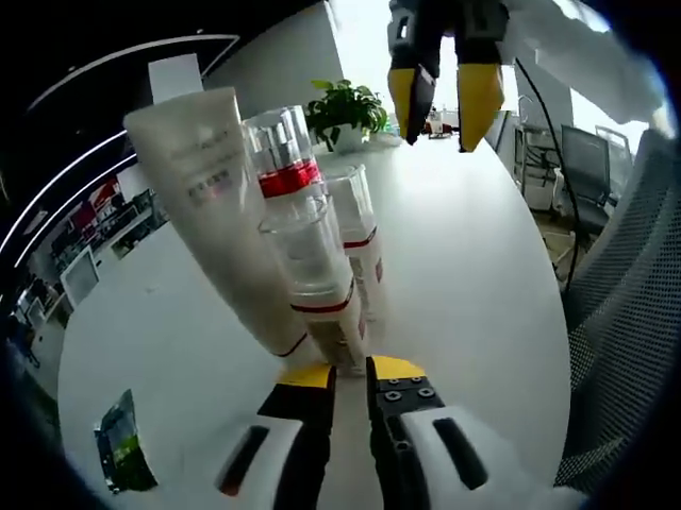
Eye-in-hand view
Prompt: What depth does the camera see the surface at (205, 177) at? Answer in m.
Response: Somewhere near 0.076 m.

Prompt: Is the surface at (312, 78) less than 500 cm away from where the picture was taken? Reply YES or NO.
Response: YES

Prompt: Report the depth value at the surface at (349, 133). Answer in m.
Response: 0.816 m, roughly.

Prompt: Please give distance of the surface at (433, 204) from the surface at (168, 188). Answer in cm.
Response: Around 34.1 cm, point to point.

